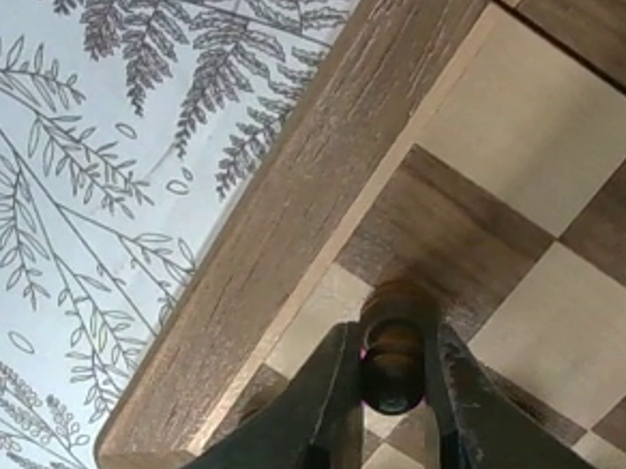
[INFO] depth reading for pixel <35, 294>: 22 centimeters
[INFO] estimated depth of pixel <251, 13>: 17 centimeters
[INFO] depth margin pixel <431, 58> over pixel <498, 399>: 4 centimeters
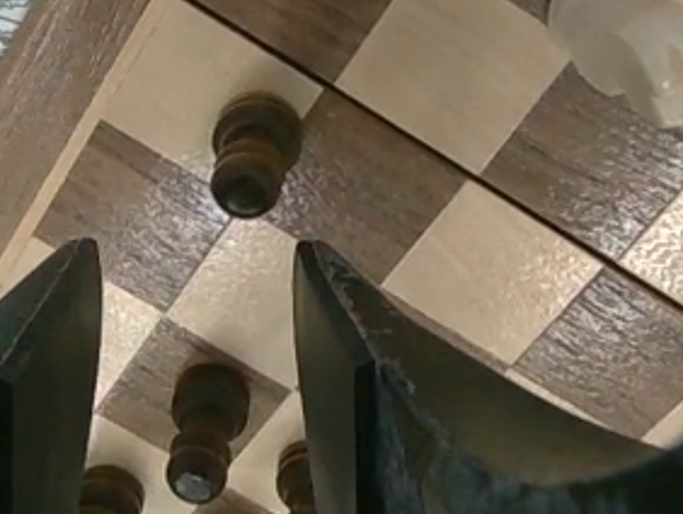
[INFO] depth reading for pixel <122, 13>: 16 centimeters
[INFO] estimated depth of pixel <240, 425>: 19 centimeters
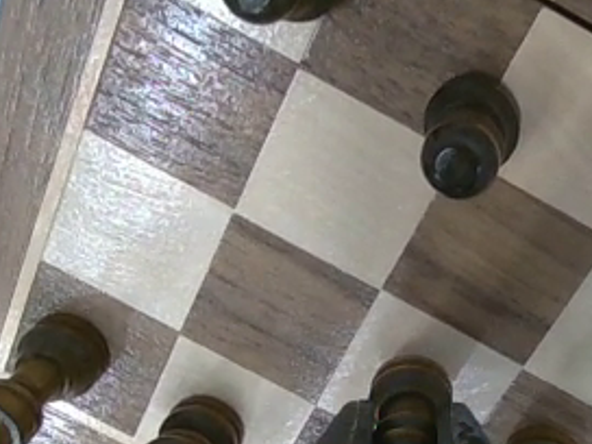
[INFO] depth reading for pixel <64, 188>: 17 centimeters
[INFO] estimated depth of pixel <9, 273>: 18 centimeters
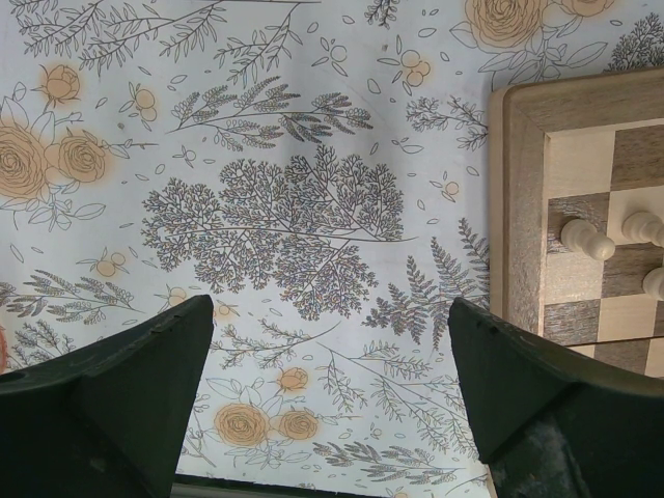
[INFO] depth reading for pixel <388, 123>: 22 centimeters
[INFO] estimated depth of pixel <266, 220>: 24 centimeters
